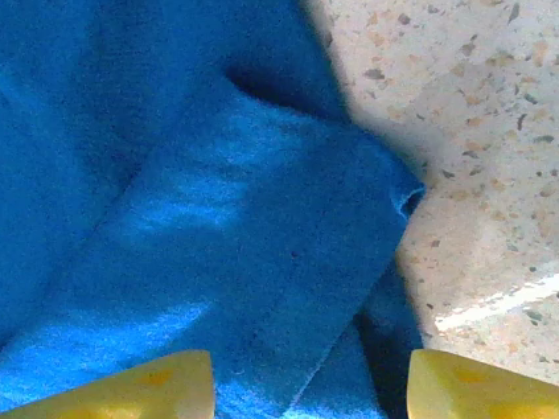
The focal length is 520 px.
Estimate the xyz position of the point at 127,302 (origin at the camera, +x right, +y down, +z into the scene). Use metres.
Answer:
(-0.045, 0.027, 0.158)

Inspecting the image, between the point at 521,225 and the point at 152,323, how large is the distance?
0.106m

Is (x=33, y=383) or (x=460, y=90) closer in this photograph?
(x=460, y=90)

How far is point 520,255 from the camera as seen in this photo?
0.112m

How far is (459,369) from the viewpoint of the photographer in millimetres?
81

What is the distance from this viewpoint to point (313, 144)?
0.122m

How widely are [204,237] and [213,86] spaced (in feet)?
0.136

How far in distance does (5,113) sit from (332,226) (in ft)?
0.421

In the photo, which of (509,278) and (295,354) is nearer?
(509,278)

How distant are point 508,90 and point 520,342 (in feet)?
0.197

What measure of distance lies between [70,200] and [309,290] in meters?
0.091

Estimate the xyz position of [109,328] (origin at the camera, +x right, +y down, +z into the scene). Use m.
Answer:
(-0.052, 0.037, 0.164)

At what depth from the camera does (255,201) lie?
133 millimetres

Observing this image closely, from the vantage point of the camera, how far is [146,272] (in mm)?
153

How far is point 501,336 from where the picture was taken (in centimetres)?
12.3

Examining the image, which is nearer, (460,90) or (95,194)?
(460,90)

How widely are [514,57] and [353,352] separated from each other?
81 millimetres

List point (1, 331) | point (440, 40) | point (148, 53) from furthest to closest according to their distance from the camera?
point (1, 331)
point (148, 53)
point (440, 40)

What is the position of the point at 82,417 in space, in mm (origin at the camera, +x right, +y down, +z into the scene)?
(-27, 29, 75)

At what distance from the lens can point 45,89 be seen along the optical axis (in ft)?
0.498

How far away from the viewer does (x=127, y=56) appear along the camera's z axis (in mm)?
140

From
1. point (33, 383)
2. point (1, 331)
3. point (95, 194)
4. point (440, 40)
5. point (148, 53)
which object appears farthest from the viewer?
point (1, 331)

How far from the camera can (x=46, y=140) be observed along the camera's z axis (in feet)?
0.544
